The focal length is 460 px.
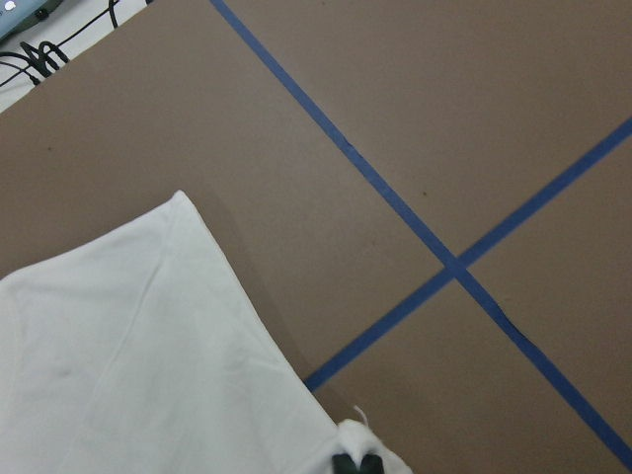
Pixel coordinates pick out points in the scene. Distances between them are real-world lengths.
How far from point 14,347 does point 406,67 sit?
400 millimetres

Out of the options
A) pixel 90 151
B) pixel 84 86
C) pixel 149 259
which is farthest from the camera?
pixel 84 86

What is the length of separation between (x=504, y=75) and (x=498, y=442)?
27.7 centimetres

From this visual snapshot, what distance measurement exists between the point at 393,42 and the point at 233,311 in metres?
0.268

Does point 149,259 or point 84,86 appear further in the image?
point 84,86

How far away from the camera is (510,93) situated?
365 mm

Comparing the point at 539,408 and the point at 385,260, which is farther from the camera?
the point at 385,260

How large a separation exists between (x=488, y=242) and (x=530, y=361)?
8.5 cm

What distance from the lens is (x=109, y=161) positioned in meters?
0.417

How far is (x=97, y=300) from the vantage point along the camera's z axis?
0.370 metres

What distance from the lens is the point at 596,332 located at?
11.70 inches

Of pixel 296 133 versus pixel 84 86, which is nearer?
pixel 296 133

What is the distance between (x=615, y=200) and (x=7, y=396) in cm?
48.1

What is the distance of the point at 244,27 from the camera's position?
0.441 m

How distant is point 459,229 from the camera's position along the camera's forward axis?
1.103 feet

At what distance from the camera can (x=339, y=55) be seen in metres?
0.409

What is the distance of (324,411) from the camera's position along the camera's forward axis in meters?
0.312

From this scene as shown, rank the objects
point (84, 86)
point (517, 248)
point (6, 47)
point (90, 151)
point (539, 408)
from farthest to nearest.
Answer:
point (6, 47) > point (84, 86) > point (90, 151) > point (517, 248) > point (539, 408)

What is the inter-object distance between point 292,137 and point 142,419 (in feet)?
0.813

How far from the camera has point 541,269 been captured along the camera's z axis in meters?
0.317

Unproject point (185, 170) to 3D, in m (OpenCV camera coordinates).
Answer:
(-0.115, -0.057, 0.398)

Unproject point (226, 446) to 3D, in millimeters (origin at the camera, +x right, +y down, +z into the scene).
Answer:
(-62, 145, 313)

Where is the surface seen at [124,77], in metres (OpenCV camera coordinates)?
(-0.189, -0.155, 0.447)
